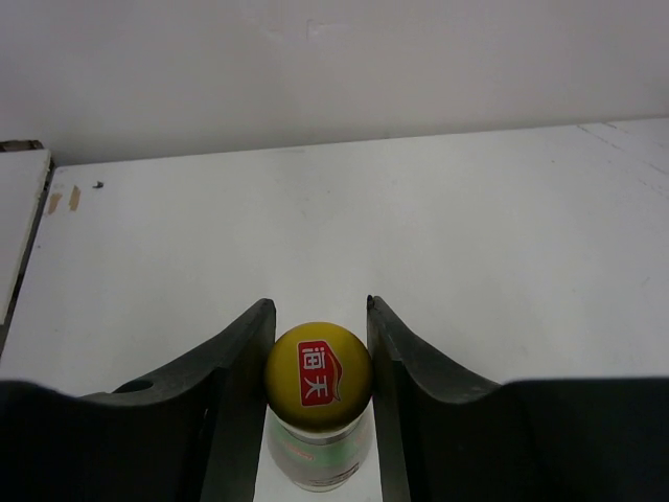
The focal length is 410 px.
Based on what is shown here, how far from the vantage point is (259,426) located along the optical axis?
11.2cm

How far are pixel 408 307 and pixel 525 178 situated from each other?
7.87 inches

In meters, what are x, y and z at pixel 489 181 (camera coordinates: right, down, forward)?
(0.155, -0.073, 0.418)

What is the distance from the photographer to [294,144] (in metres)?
0.454

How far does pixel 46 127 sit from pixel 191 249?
0.198 m

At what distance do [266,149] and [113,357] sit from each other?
0.257m

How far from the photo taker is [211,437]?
0.071 m

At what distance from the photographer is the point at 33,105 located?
0.376 meters

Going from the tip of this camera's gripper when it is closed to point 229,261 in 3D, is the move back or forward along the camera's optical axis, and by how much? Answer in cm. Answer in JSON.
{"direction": "forward", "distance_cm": 20.9}

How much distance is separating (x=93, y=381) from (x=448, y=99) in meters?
0.411

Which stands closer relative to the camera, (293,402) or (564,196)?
(293,402)

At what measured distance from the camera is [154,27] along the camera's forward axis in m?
0.334

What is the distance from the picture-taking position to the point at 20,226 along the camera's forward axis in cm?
36.3

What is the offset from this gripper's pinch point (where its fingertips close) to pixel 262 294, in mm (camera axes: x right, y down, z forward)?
(-55, 14, 192)

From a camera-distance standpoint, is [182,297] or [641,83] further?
[641,83]

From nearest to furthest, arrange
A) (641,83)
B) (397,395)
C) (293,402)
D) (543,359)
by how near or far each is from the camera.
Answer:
(397,395) < (293,402) < (543,359) < (641,83)

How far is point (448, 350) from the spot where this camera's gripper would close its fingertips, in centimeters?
20.2

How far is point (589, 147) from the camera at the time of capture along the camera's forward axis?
0.450m

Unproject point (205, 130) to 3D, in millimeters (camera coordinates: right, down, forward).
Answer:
(-135, -128, 424)

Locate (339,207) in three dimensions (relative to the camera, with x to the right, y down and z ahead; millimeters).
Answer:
(3, -44, 395)

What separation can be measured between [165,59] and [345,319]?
27.3 cm

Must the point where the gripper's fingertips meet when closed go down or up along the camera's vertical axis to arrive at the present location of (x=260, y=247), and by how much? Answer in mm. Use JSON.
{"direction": "up", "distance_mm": 25}

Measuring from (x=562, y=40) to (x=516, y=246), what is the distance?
0.668 feet

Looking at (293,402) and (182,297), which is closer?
(293,402)

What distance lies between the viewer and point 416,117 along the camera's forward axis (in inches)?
17.47

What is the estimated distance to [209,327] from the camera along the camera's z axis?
325 mm

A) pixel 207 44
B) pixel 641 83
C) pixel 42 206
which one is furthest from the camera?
pixel 641 83
